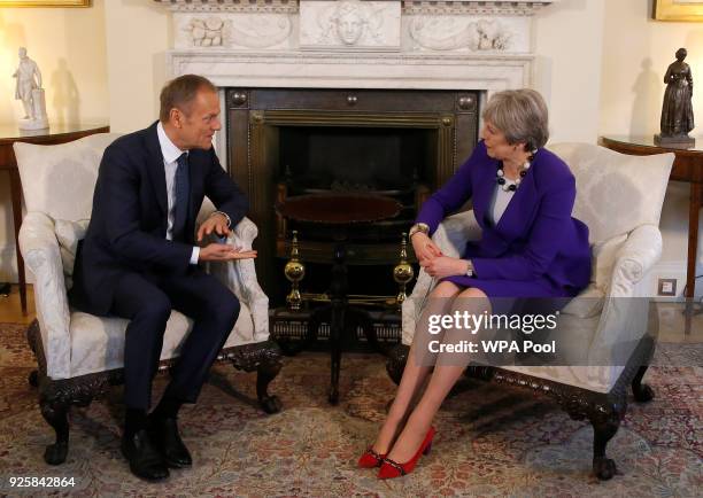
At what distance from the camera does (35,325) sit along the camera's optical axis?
319 centimetres

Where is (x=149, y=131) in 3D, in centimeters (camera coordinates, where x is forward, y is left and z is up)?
(290, 65, 38)

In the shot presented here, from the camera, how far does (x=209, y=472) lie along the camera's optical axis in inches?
109

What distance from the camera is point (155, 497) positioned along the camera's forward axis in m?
2.61

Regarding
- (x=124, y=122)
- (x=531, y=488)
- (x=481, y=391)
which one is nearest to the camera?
(x=531, y=488)

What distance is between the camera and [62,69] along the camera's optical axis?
4543mm

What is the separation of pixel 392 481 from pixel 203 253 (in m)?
0.91

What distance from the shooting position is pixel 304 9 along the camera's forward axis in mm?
3959

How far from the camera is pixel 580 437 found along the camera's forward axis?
3031mm

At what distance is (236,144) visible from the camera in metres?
4.30

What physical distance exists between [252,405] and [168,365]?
18.6 inches

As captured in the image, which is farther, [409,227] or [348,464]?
[409,227]

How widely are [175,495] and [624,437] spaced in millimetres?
1484

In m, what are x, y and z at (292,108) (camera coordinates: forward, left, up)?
(4.25, 0.28, 0.66)

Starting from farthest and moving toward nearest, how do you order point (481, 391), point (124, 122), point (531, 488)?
1. point (124, 122)
2. point (481, 391)
3. point (531, 488)

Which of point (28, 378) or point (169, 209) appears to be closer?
point (169, 209)

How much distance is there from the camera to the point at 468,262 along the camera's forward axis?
112 inches

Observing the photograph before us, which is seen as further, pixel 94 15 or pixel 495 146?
pixel 94 15

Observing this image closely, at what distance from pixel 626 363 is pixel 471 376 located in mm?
504

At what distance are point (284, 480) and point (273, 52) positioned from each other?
81.4 inches

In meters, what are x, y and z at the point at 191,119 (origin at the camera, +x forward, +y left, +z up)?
(2.83, 0.50, 0.40)

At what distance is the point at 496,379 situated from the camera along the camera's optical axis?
114 inches

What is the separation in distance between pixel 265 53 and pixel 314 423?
1.76m
